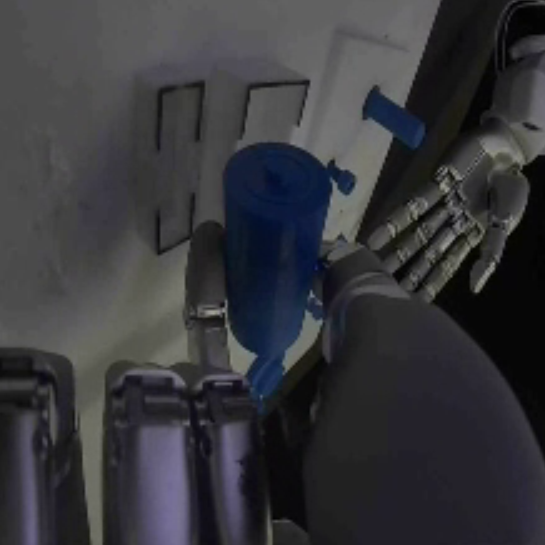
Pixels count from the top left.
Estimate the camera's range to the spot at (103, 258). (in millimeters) 142
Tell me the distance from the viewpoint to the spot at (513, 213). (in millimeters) 291
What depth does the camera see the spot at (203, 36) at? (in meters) 0.126
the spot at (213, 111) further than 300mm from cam no
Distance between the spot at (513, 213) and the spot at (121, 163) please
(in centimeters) 34.6
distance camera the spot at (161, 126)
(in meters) 0.131
